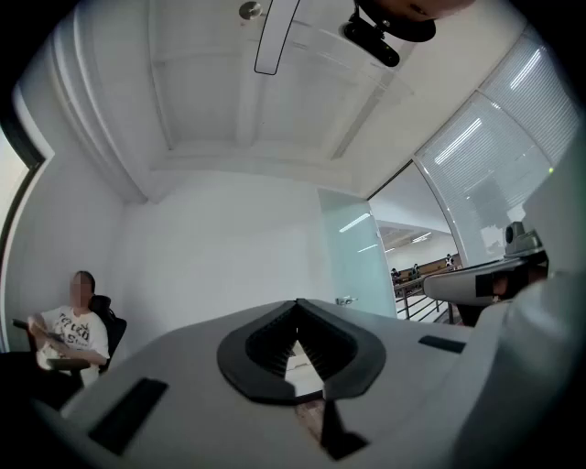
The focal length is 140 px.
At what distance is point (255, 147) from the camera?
1.99 metres

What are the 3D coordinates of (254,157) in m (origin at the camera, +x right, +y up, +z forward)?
(-0.615, 1.182, 1.930)

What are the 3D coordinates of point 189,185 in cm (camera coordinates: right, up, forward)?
(-119.6, 55.0, 130.9)

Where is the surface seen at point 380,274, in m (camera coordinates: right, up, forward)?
(1.077, -0.509, 1.526)

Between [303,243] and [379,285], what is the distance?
107.5cm

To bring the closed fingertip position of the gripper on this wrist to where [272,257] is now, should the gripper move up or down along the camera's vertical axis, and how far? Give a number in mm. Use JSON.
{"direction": "down", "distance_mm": 179}

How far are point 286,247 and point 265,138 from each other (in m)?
1.94

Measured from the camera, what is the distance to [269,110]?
1.63 metres

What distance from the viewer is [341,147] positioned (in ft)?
7.76

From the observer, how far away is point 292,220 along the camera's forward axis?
1.52 metres

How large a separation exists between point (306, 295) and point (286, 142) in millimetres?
2440

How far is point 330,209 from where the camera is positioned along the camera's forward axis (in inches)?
64.37

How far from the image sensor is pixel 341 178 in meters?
2.42

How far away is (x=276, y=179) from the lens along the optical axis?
1683mm

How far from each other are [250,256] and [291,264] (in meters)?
0.40

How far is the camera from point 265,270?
1.23m

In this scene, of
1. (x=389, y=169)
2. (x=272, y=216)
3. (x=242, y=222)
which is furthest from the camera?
(x=389, y=169)

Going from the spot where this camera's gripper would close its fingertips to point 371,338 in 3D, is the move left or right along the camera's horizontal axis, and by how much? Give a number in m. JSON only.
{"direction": "right", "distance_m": 0.025}

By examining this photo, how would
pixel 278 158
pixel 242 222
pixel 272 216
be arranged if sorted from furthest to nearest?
1. pixel 278 158
2. pixel 272 216
3. pixel 242 222

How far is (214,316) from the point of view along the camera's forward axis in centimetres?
95.8

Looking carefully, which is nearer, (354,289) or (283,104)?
(354,289)

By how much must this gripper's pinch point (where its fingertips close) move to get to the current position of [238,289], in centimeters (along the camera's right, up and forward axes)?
(-48.8, -43.5, 99.2)

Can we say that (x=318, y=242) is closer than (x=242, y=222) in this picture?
No

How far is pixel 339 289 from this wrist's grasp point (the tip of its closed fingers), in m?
1.39

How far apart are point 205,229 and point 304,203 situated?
112.9 centimetres

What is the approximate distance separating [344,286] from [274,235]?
0.90 metres

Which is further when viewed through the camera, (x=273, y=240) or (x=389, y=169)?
(x=389, y=169)
